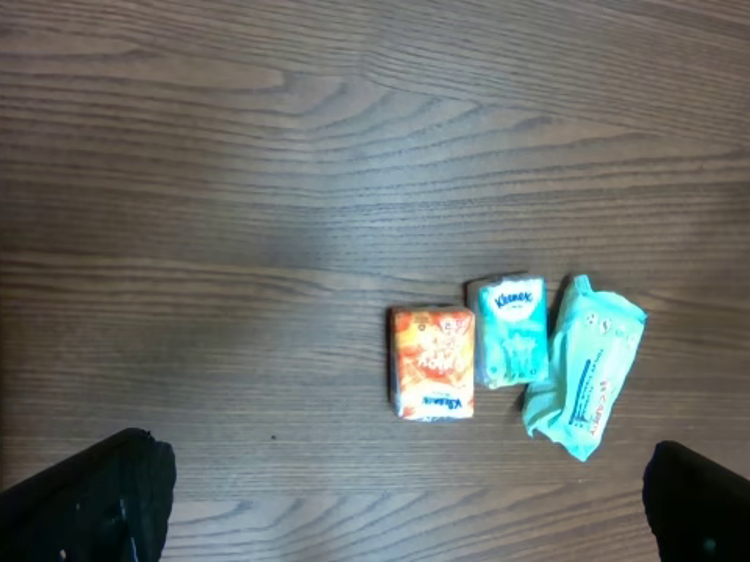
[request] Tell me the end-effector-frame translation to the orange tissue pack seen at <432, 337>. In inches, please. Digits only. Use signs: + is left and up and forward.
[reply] -0.7, -4.1, 8.2
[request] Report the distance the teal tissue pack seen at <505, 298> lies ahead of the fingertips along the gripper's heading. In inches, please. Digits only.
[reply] 9.1
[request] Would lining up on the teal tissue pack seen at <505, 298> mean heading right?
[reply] yes
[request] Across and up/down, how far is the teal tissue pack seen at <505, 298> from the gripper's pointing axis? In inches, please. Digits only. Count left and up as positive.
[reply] -2.6, -3.4
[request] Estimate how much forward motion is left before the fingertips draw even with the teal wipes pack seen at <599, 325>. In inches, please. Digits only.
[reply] 9.7
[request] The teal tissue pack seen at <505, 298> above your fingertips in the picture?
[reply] yes
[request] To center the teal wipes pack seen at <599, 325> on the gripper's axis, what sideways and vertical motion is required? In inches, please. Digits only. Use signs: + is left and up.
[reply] -5.5, -4.6
